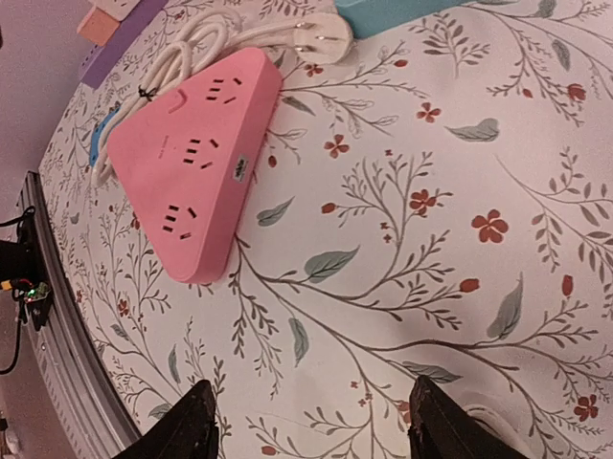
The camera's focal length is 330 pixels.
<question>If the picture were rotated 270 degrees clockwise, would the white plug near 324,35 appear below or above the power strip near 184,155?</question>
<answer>above</answer>
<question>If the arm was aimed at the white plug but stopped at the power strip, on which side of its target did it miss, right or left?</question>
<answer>left</answer>
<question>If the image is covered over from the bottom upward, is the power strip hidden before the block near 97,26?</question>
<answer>yes</answer>
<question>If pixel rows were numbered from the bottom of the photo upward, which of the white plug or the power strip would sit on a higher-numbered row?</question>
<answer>the white plug</answer>
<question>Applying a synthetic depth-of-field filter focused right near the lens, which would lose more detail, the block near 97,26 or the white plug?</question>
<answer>the block</answer>
